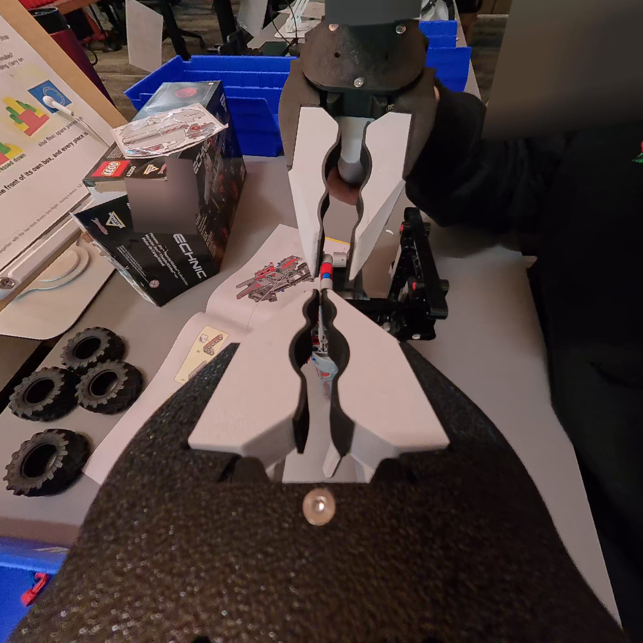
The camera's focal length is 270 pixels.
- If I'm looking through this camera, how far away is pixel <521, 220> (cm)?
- about 35.8 cm
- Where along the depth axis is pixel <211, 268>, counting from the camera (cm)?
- about 37.6 cm
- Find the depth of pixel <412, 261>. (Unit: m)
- about 0.159 m
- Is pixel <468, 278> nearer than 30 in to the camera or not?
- yes
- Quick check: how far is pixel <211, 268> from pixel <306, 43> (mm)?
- about 274 mm
